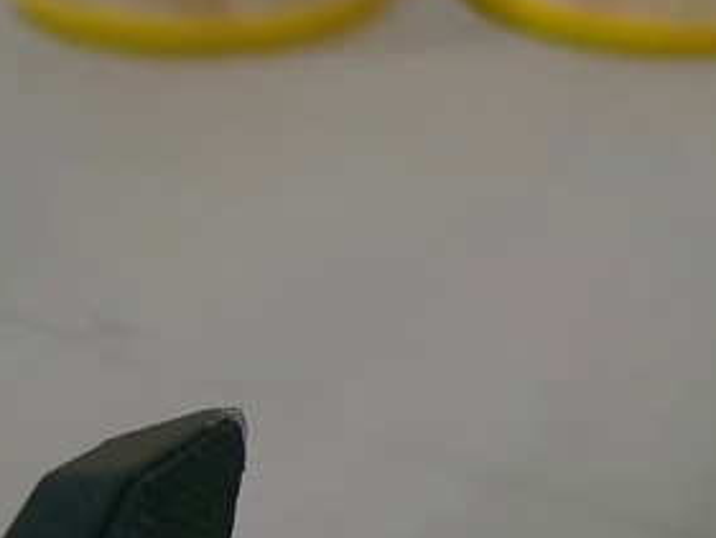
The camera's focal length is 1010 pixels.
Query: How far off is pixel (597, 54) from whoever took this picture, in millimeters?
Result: Roughly 401 millimeters
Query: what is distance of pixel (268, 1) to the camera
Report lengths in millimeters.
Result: Roughly 405 millimeters
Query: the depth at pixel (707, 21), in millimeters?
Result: Roughly 407 millimeters
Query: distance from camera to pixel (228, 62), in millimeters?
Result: Roughly 401 millimeters
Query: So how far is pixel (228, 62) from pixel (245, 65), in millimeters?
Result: Roughly 7 millimeters
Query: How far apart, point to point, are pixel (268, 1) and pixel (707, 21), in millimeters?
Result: Roughly 176 millimeters
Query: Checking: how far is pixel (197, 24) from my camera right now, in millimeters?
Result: Roughly 401 millimeters
